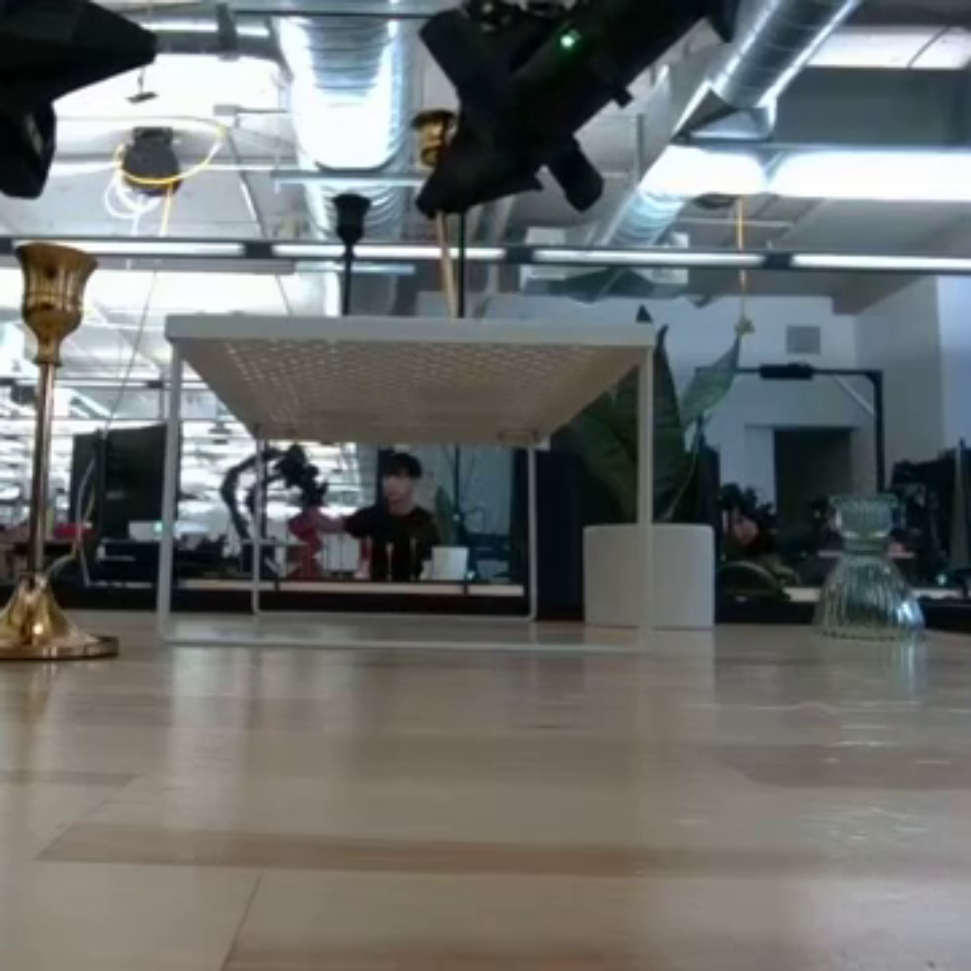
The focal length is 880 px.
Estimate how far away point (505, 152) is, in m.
0.55
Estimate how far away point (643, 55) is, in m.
0.53
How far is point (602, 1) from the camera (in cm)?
51.8
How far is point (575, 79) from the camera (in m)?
0.53
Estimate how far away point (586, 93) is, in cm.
53.5
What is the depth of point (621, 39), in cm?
51.8
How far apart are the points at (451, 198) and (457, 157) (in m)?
0.03
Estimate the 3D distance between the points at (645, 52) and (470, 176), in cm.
12.3
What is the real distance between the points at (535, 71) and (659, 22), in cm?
7.4
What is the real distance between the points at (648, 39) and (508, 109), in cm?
9.5
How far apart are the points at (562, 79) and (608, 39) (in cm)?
3.3
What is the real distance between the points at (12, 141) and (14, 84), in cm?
2.9
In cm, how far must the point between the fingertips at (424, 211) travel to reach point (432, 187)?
1.8
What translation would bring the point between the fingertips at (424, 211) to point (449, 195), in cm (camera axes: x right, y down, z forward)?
1.5, -0.4, -2.2
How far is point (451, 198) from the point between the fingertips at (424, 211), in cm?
2.7
